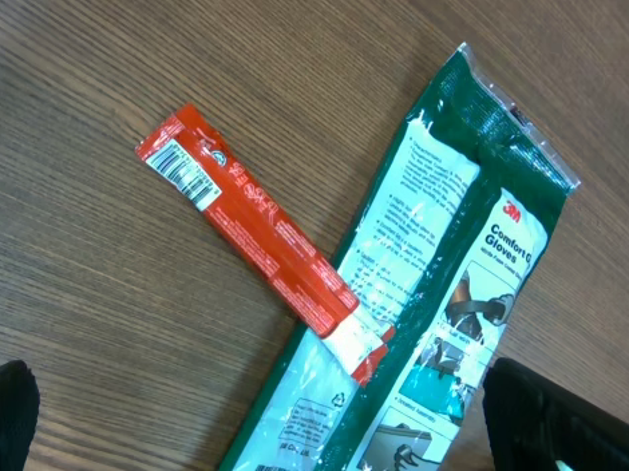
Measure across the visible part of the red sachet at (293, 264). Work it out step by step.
Physical span ≈ 16.2 cm
Opposite edges: (160, 125), (382, 357)
Span in pixels = √((382 - 160)² + (357 - 125)²) = 321 px
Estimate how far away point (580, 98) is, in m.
0.287
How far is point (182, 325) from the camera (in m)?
0.205
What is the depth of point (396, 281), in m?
0.231
